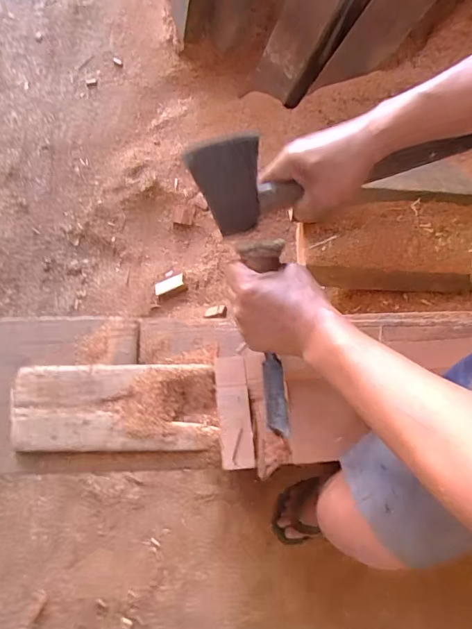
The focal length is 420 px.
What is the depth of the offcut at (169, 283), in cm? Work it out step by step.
Opposite edges: (154, 290), (184, 280)
True size ≈ 9.0 cm
Size in the image = √((184 − 154)² + (290 − 280)²) = 32 px
Distance = focal length × true size ÷ size in the image = 420 × 9.0 ÷ 32 = 118.1 cm
